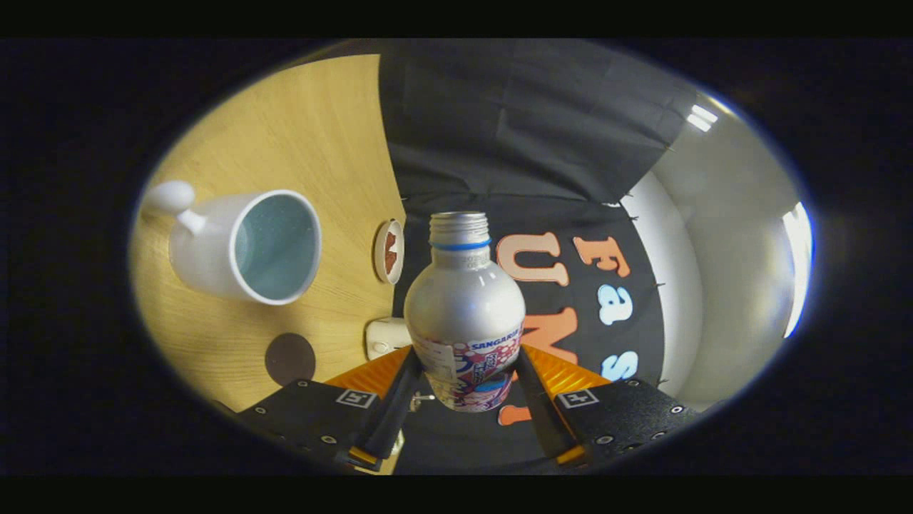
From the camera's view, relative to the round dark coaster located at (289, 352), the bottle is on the right.
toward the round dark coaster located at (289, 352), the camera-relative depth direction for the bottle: farther
